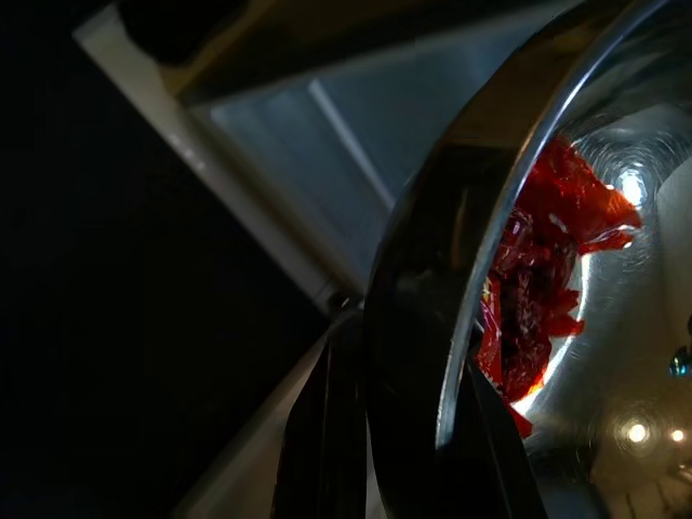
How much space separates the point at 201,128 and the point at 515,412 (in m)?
0.66

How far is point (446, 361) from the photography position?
6.6 cm

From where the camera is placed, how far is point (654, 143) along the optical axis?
14.8 cm

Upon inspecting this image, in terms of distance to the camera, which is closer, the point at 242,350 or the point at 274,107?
the point at 274,107

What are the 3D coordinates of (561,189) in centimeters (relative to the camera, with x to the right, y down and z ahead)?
(6.8, -2.0, 13.8)

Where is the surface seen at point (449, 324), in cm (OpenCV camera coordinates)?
(1.5, 1.1, 6.6)

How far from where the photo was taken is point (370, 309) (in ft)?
0.27

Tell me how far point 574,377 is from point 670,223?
6.7cm

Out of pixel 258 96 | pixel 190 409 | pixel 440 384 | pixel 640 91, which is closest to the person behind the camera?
pixel 440 384

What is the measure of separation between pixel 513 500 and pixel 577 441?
0.12m

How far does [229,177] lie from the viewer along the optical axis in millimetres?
761

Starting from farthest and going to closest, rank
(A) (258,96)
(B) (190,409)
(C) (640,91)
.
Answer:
(B) (190,409), (A) (258,96), (C) (640,91)

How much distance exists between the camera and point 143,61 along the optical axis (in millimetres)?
618

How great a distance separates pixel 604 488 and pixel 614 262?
82 millimetres

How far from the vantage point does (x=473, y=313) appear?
66 mm

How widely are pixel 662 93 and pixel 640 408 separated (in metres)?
0.11

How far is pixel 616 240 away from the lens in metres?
0.14

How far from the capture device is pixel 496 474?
62mm

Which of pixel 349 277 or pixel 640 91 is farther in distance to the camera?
pixel 349 277

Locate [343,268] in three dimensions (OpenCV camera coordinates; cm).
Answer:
(-0.6, 2.8, 85.7)

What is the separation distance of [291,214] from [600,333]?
660mm

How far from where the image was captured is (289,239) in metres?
0.86

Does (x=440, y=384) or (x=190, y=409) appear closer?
(x=440, y=384)
